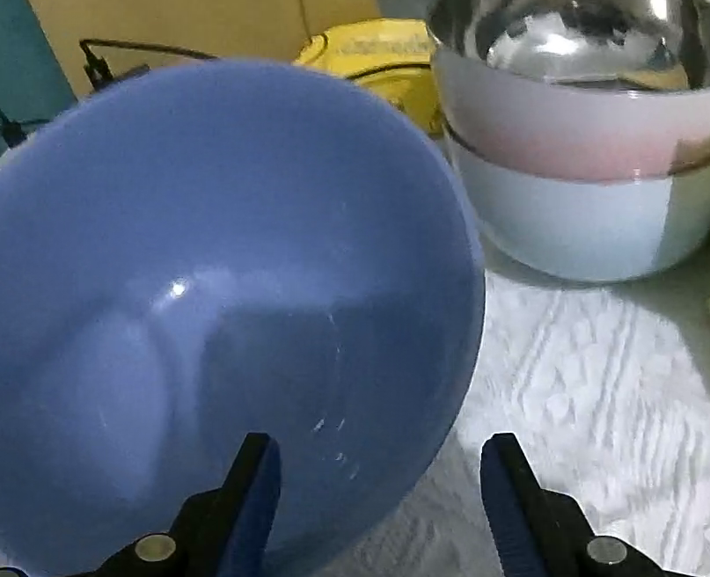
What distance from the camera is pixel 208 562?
2.96 inches

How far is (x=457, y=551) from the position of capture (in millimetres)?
145

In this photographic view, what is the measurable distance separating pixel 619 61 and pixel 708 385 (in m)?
0.126

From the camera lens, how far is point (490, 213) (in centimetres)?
19.3

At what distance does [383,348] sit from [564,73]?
0.415ft

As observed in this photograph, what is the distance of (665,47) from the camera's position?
0.164 m

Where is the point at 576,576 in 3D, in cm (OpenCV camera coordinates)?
(3.3, 4.3, 6.9)

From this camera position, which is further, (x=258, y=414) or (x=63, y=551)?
(x=258, y=414)

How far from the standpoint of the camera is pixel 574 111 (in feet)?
0.437

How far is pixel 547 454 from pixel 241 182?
13.9 cm

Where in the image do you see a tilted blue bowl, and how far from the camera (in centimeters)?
(203, 308), 19.9 centimeters

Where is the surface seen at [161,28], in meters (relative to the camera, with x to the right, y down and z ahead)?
(-0.127, -0.169, 0.308)

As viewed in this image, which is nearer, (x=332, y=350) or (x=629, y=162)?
(x=629, y=162)

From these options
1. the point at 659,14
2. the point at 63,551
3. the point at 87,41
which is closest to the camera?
the point at 63,551

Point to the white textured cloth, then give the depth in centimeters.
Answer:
(563, 362), 18.4 centimeters

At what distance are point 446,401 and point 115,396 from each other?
12.3 centimetres

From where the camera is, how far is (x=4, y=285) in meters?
0.157

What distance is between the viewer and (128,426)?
17.3 centimetres

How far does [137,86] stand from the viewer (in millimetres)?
165
